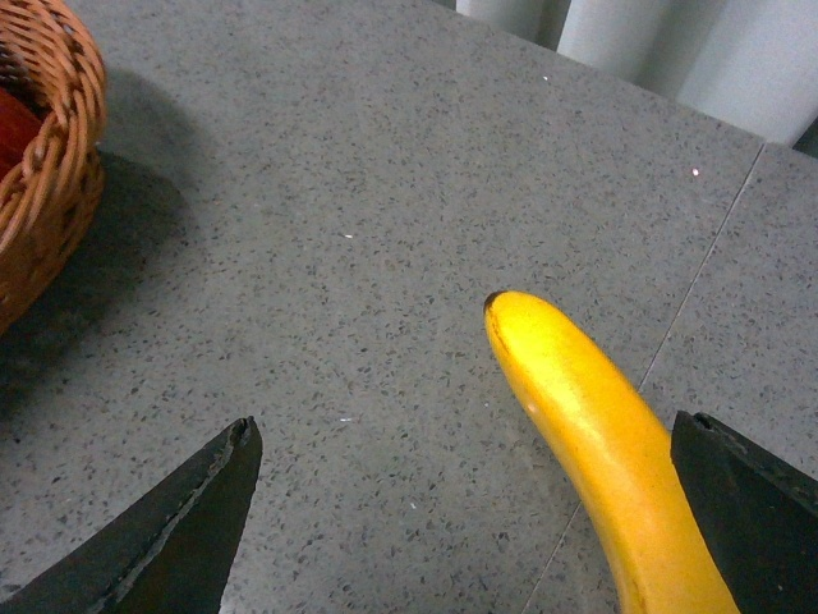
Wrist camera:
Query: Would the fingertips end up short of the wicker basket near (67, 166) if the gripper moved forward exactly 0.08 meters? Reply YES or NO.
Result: YES
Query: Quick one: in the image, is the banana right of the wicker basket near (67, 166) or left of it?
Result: right
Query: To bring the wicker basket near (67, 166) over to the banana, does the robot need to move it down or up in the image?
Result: down
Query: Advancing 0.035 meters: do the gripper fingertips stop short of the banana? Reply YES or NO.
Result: YES
